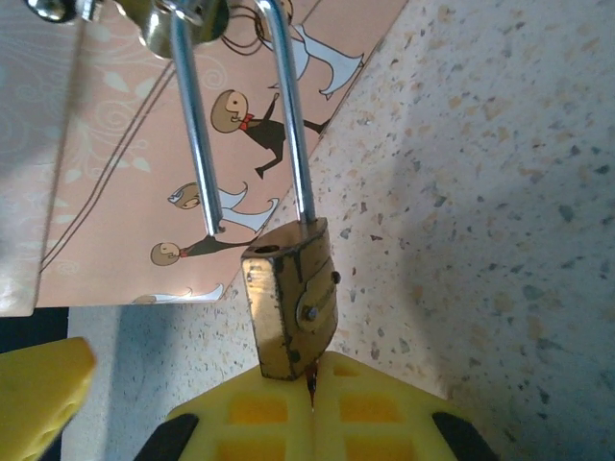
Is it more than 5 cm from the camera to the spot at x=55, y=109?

yes

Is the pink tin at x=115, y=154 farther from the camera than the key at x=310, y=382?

yes

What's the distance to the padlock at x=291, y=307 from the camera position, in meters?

Depth: 0.072 m.

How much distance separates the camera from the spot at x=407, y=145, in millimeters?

97 mm.

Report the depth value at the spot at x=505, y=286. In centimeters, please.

I'd say 7.5 cm.

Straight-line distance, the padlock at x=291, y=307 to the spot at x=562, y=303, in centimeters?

4.9 cm or so.

